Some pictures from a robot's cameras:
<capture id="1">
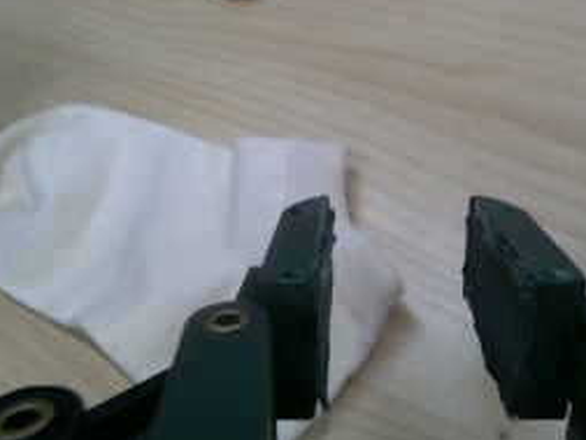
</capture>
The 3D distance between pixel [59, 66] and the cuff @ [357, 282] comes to 211 mm.
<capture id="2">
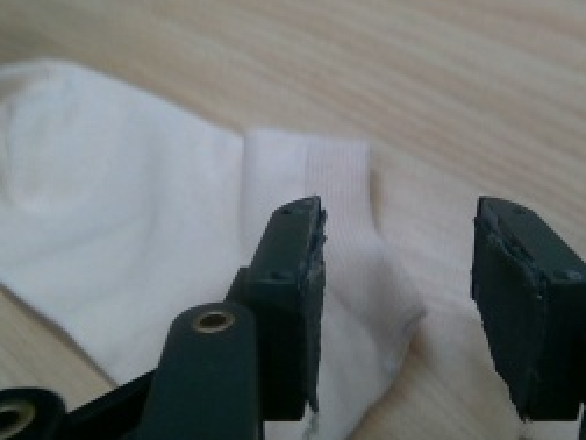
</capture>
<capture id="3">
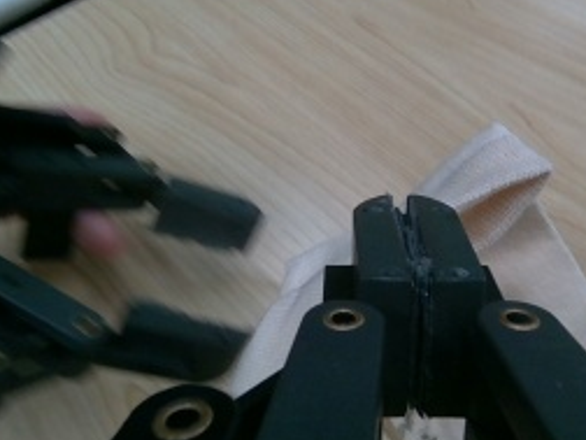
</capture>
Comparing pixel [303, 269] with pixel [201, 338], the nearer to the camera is pixel [201, 338].
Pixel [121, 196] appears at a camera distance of 195 mm.
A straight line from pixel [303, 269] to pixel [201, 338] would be 75 mm long.
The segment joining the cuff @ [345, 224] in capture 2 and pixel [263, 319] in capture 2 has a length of 74 mm.
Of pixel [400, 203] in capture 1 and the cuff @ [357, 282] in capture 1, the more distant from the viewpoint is pixel [400, 203] in capture 1.
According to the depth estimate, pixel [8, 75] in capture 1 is 280 mm from the camera.
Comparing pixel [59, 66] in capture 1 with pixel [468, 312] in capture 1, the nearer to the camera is pixel [468, 312] in capture 1.
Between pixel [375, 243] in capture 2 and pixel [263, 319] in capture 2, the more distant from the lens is pixel [375, 243] in capture 2.
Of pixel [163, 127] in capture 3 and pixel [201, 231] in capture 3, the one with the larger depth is pixel [163, 127] in capture 3.
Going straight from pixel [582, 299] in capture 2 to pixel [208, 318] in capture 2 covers 51 mm.
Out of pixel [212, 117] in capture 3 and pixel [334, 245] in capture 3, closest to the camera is pixel [334, 245] in capture 3.
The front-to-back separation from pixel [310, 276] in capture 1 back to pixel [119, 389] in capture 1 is 82 mm.
